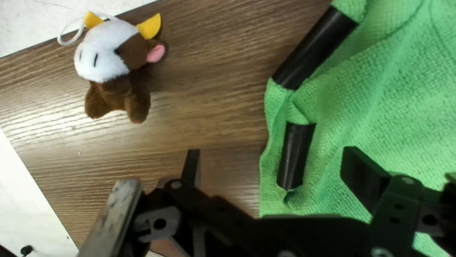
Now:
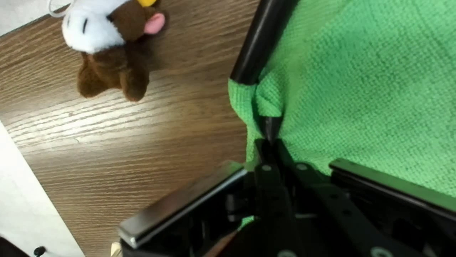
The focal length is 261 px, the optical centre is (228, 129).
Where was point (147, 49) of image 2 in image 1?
[147, 74]
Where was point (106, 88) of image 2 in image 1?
[111, 109]
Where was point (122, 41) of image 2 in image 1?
[127, 71]
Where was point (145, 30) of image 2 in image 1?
[147, 60]
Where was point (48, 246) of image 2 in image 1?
[36, 245]
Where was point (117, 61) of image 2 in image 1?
[123, 89]
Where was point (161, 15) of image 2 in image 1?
[162, 46]
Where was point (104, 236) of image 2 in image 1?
hidden
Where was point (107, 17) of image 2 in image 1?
[115, 51]
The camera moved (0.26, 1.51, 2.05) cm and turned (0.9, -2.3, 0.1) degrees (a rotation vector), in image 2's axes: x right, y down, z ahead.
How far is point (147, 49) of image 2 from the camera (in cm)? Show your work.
Match in image 1: (147, 74)
Lens distortion: small
Without the rotation = (147, 74) rotated by (-0.9, 2.3, -0.1) degrees = (158, 79)
Disparity in y = 79 − 49 = 30 px
Pixels from centre = 79 − 129 = -50 px
Depth = (focal length × move down − pixels from centre × move ahead) / disparity = (261 × 1.51 − (-50) × 2.05) / 30 = (394.11 − (-102.5)) / 30 = 496.61 / 30 = 16.6 cm
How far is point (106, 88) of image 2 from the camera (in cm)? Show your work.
Match in image 1: (111, 109)
Lens distortion: small
Without the rotation = (111, 109) rotated by (-0.9, 2.3, -0.1) degrees = (123, 114)
Disparity in y = 114 − 88 = 26 px
Pixels from centre = 114 − 129 = -15 px
Depth = (focal length × move down − pixels from centre × move ahead) / disparity = (261 × 1.51 − (-15) × 2.05) / 26 = (394.11 − (-30.75)) / 26 = 424.86 / 26 = 16.3 cm
